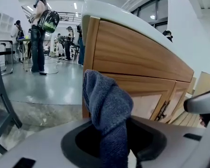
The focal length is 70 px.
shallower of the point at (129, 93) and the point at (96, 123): the point at (96, 123)
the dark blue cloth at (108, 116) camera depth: 2.8 inches
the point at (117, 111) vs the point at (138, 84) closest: the point at (117, 111)
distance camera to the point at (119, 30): 3.3 inches
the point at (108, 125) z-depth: 2.6 inches
